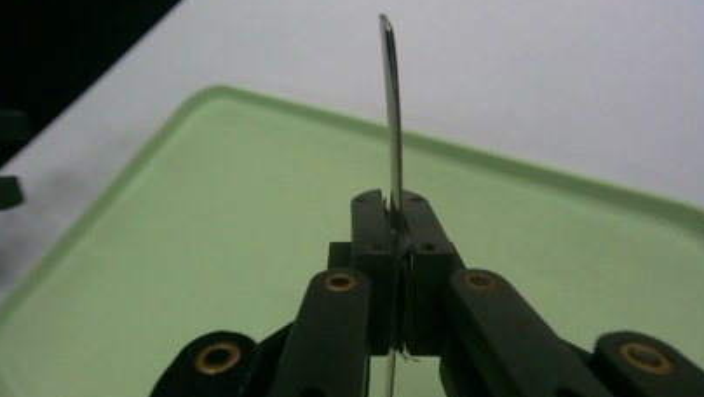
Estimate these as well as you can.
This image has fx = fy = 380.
the spot at pixel (x=79, y=190) or the tray @ (x=203, y=253) in front	the tray @ (x=203, y=253)
the spot at pixel (x=197, y=291) or the spot at pixel (x=335, y=302) in front	the spot at pixel (x=335, y=302)
the spot at pixel (x=344, y=298) or the spot at pixel (x=450, y=103) in front	the spot at pixel (x=344, y=298)
the spot at pixel (x=358, y=86) or the spot at pixel (x=405, y=230) in front	the spot at pixel (x=405, y=230)
the spot at pixel (x=335, y=302) ↔ the tray @ (x=203, y=253) distance	20.4 centimeters
